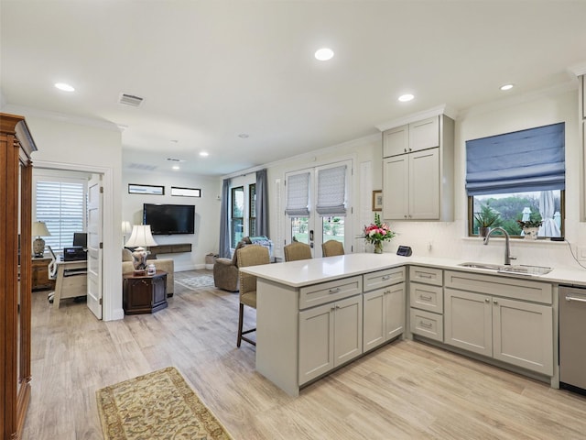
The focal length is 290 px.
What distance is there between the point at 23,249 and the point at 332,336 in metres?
2.46

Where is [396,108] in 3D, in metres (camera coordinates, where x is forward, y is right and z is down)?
(3.47, 1.26, -1.35)

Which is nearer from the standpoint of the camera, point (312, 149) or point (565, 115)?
point (565, 115)

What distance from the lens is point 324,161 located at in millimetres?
5336

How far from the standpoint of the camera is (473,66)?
254 centimetres

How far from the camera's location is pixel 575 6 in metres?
1.83

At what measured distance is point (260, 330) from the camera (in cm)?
261

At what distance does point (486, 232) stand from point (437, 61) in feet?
6.45

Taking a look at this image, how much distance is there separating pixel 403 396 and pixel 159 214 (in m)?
7.11

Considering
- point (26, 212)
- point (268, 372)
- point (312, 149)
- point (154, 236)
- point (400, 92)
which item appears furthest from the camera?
point (154, 236)

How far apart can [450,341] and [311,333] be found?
171 centimetres

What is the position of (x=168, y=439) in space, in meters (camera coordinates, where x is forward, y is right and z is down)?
(1.84, -0.80, 1.41)

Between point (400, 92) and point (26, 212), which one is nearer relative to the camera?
point (26, 212)

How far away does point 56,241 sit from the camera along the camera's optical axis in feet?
20.6

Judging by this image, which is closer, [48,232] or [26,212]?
[26,212]

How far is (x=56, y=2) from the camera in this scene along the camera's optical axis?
1.80 metres

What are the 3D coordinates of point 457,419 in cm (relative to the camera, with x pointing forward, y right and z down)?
(204, 117, 142)

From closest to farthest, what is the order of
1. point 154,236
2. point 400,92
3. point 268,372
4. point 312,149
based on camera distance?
point 268,372, point 400,92, point 312,149, point 154,236

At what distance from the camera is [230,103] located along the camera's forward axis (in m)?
3.32

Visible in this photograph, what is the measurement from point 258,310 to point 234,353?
2.63ft

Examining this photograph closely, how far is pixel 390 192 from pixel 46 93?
421 centimetres

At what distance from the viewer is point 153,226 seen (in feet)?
24.6

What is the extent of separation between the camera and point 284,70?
2.59 m
